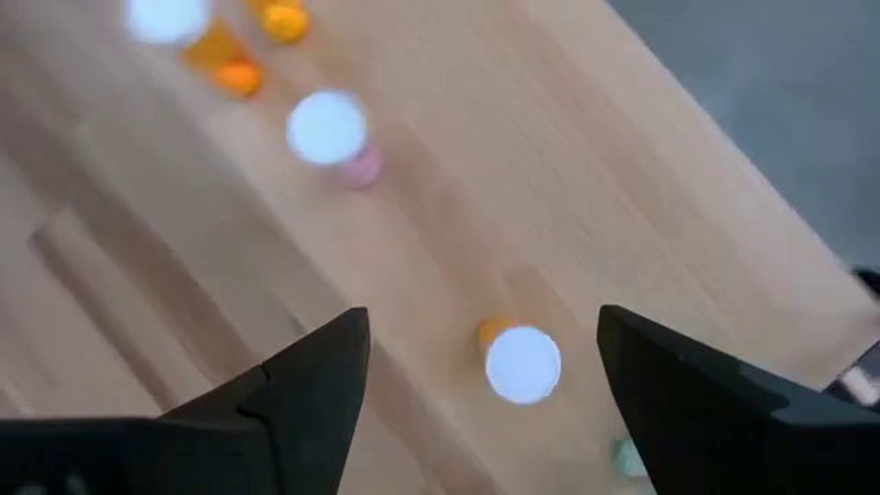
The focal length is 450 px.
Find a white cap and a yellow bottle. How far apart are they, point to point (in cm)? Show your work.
White cap: pixel (524, 362), depth: about 15.1 cm
Yellow bottle: pixel (169, 22), depth: about 16.1 cm
Gap in the image plane: about 17.5 cm
Depth gap = 16.1 - 15.1 = 1.0 cm
Straight-line distance = sqrt(gap in the image plane^2 + depth gap^2) = sqrt(17.5^2 + 1.0^2) = 17.5 cm
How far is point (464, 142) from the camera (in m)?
0.218
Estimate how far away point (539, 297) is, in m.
0.215
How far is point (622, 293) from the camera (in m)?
0.216
